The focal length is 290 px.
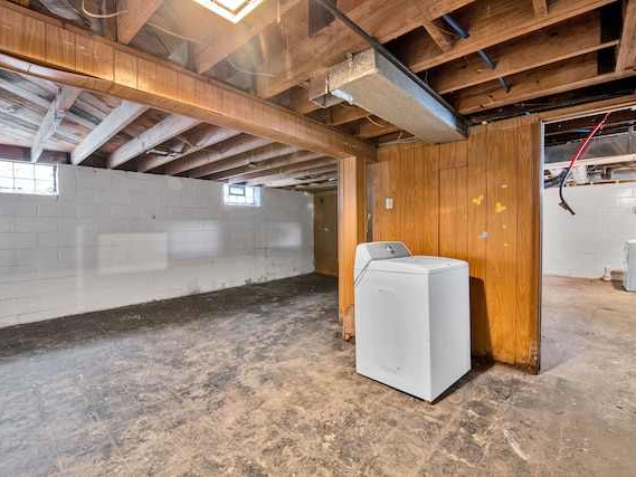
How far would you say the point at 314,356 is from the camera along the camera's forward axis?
259 cm

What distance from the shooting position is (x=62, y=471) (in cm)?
143

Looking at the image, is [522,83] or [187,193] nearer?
[522,83]

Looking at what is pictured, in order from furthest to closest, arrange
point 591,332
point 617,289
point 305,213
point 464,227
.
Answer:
point 305,213, point 617,289, point 591,332, point 464,227

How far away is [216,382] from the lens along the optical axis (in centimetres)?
220

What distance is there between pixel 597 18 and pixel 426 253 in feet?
5.99

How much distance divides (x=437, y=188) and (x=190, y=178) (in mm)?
4153

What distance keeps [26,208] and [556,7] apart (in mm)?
5163

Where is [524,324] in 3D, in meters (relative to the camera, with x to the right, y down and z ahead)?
(1.60, 0.67, 2.23)

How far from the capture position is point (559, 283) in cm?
553

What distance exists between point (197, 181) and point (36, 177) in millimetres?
2021

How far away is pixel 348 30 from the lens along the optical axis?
140 centimetres

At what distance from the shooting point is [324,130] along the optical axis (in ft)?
8.26

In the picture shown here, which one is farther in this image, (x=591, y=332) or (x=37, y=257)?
(x=37, y=257)

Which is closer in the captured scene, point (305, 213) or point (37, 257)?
point (37, 257)

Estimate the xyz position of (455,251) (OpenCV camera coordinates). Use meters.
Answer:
(1.21, 0.12, 2.55)

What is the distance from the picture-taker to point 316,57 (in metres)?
1.55

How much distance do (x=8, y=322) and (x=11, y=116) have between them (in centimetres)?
243

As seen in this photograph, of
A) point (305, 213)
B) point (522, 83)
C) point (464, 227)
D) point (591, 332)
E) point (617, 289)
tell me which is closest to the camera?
point (522, 83)

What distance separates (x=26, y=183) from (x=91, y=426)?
138 inches

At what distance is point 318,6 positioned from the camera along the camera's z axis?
1461 mm

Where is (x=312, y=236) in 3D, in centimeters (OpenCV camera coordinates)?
(-13, -6, 728)

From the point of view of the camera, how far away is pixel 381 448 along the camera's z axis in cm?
150
